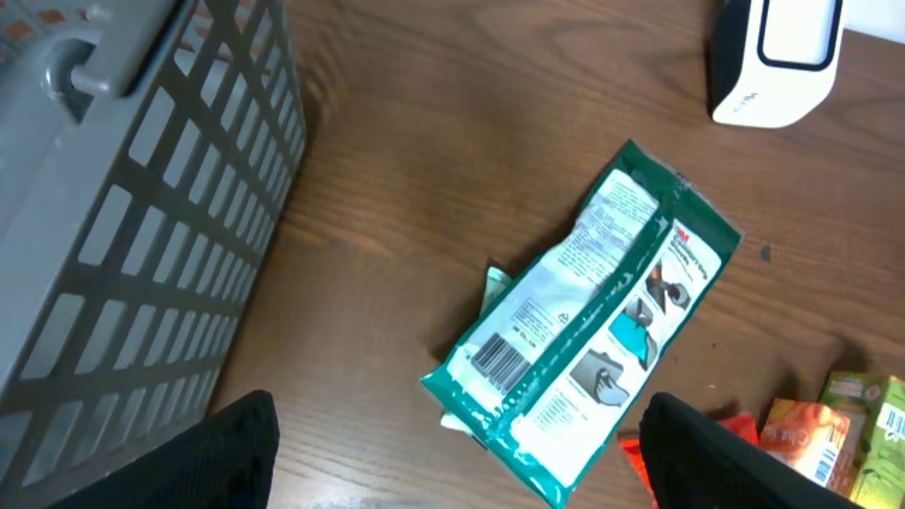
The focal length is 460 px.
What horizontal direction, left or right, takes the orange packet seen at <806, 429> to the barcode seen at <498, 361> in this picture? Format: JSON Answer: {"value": "left"}
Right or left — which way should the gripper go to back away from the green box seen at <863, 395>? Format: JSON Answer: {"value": "left"}
